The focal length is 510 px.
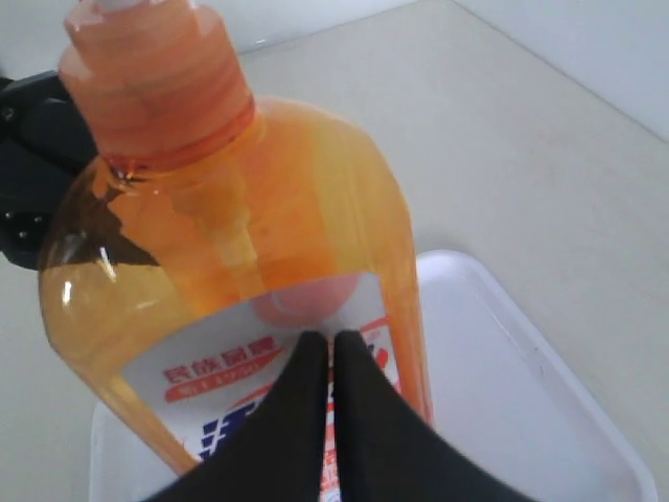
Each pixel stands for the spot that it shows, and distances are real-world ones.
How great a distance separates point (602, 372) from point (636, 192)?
0.17 meters

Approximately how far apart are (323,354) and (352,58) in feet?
1.98

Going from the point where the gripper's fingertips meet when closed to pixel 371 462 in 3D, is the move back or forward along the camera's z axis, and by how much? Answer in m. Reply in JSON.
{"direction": "back", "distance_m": 0.053}

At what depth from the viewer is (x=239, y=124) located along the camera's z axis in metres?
0.12

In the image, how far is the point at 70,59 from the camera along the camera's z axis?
4.20 inches

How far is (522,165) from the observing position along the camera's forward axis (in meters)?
0.43

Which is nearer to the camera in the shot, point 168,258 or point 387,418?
point 387,418

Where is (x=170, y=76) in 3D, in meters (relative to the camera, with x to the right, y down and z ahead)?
(-0.033, -0.030, 0.104)

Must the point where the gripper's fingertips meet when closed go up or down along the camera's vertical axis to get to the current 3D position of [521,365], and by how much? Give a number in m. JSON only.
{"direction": "down", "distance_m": 0.046}

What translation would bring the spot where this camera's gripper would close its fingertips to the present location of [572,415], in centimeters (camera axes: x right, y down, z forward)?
(12.4, 6.5, 14.9)

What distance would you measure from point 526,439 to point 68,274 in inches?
9.31

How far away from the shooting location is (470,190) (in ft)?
1.38

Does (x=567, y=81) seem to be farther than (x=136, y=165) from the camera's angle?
Yes

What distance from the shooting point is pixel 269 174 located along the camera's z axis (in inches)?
4.71

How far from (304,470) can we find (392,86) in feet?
1.81

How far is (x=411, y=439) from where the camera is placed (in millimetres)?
74

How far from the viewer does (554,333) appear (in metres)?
0.31

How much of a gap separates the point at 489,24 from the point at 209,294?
634mm

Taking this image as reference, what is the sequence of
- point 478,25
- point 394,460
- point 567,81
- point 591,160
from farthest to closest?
point 478,25 > point 567,81 > point 591,160 > point 394,460

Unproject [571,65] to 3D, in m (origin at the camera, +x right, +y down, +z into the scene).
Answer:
(0.233, -0.160, 0.510)

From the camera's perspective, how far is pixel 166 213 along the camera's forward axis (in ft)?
0.38

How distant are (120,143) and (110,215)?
1.8 cm

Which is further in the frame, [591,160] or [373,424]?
[591,160]

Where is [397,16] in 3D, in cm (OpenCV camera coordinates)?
(9.1, -30.0, 73.3)

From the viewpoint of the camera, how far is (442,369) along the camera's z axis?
0.990ft

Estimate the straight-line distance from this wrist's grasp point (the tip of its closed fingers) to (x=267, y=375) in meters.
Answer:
0.02

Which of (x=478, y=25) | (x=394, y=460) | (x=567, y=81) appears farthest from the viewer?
(x=478, y=25)
